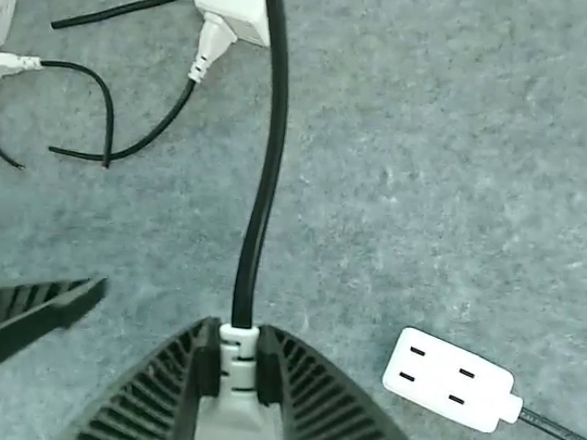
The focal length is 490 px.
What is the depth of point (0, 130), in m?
0.35
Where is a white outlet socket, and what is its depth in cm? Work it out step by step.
Location: (452, 379)
Edge pixels: (441, 415), (469, 352)
Apparent span = √((469 − 441)² + (415 − 352)²) = 69 px
True span ≈ 3.0 cm
Distance from the camera = focal length × true span ÷ apparent span = 490 × 3.0 ÷ 69 = 21.3 cm
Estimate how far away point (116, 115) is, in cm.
32.0
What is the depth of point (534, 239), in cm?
22.7
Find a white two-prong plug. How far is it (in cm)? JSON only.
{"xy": [232, 418], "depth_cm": 12.3}
